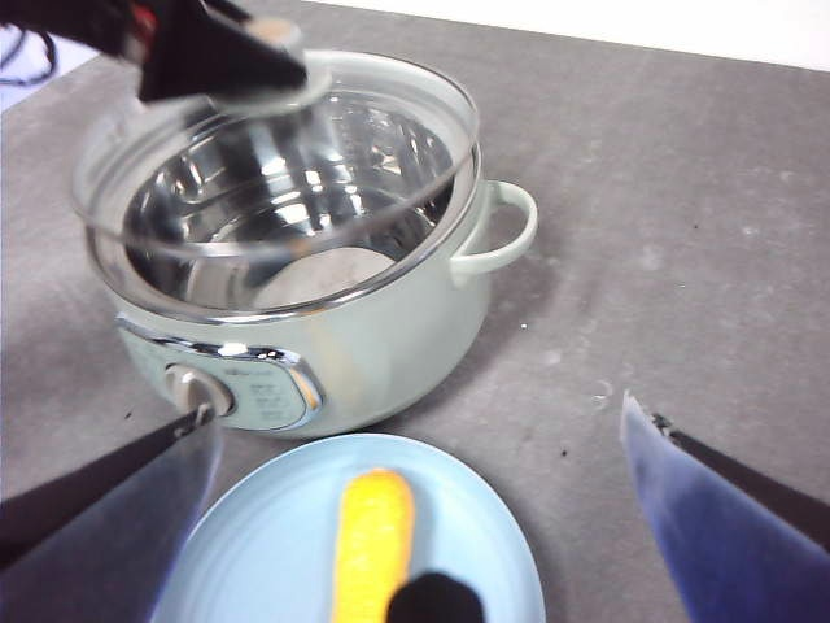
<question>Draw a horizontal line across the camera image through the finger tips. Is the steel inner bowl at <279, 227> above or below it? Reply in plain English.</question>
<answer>In the camera image, the steel inner bowl at <279, 227> is above the finger tips.</answer>
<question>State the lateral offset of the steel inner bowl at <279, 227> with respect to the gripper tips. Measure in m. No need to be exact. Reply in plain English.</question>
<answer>The left/right gap between the gripper fingers and the steel inner bowl at <279, 227> measures 0.11 m to the left.</answer>
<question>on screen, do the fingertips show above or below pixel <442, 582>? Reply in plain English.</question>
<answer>The fingertips appear above pixel <442, 582> in the photo.</answer>
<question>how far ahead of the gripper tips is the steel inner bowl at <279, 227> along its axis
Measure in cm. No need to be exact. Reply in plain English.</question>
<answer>In the gripper's forward direction, the gap from the tips to the steel inner bowl at <279, 227> measures 34 cm.</answer>
